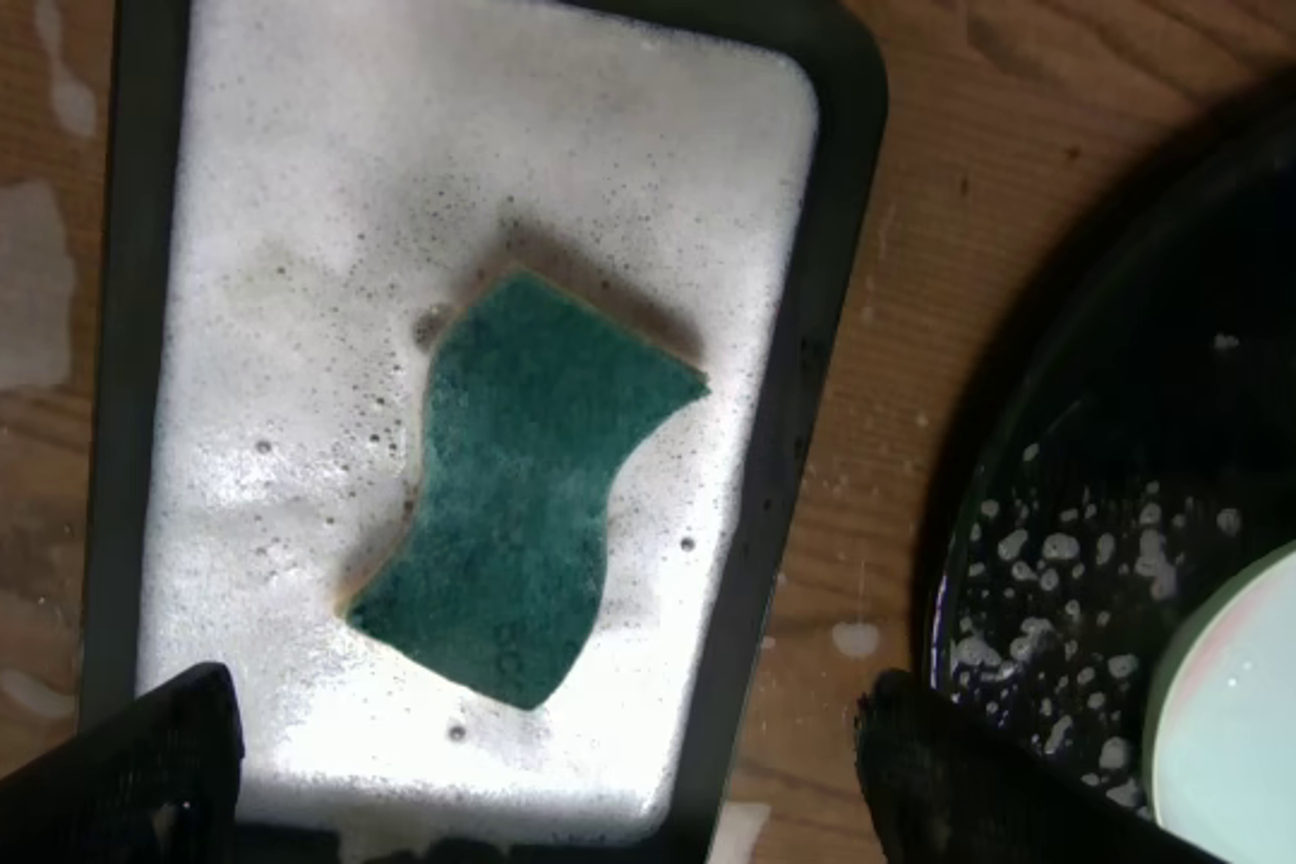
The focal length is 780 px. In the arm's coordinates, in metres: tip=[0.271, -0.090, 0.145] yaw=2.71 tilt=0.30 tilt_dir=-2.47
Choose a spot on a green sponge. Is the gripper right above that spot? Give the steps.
Green sponge: pixel (524, 481)
Where the gripper would land: (484, 465)
Gap right in the image ≈ 0.012 m
Gap up in the image ≈ -0.004 m
Image right, in the arm's axes = (cos(yaw), sin(yaw)) = (cos(2.71), sin(2.71)) = (-0.908, 0.418)
Image up, in the arm's axes = (-sin(yaw), cos(yaw)) = (-0.418, -0.908)
Move = gap right × image right + gap up × image up = 0.012 × (-0.908, 0.418) + (-0.004) × (-0.418, -0.908) = (-0.009, 0.009) m
Target = tip + move = (0.271, -0.090) + (-0.009, 0.009) = (0.262, -0.081) m
Distance to move = √((-0.009)² + 0.009²) = 0.013 m
Lined up (within 0.02 m)? 0.013 < 0.02, so yes
